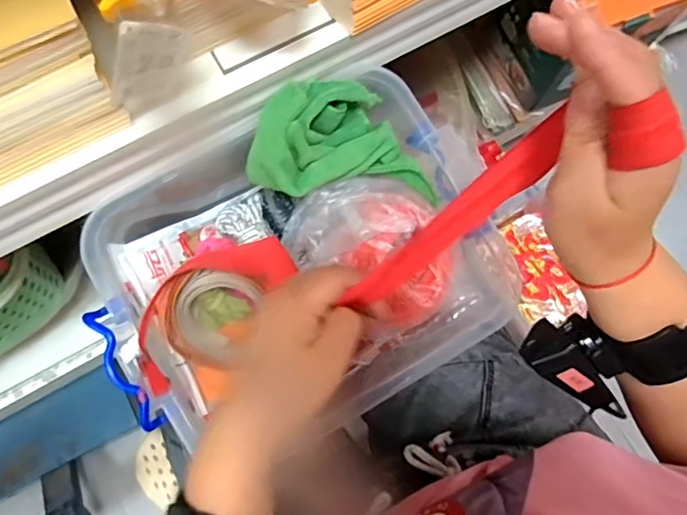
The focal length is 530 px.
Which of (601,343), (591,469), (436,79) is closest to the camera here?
(591,469)

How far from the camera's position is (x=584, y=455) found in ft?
0.93

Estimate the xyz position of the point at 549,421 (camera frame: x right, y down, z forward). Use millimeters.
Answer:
(188, 151, 494)

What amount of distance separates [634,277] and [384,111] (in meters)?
0.24

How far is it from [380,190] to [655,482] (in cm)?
27.0

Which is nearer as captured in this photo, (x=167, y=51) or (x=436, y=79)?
(x=167, y=51)

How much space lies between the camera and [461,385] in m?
0.52

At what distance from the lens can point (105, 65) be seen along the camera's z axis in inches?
12.78

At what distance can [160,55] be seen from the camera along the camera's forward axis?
13.16 inches

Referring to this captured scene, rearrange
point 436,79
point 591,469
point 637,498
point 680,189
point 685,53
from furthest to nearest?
point 685,53 → point 680,189 → point 436,79 → point 591,469 → point 637,498

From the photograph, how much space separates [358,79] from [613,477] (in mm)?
340

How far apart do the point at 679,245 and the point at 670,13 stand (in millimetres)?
625

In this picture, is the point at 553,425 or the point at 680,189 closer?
the point at 553,425

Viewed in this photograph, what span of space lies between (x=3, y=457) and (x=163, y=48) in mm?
762

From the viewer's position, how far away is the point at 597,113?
0.26 m

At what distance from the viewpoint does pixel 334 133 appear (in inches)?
17.53

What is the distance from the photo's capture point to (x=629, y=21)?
0.63m

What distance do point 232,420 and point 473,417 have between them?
0.26 m

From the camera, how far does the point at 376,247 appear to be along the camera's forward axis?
415 millimetres

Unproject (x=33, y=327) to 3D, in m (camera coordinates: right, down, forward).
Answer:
(-0.422, 0.096, 0.690)

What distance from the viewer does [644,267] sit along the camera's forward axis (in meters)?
0.30

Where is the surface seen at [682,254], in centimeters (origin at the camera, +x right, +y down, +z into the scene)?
(68.2, -0.6, 110.6)

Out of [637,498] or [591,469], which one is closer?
[637,498]
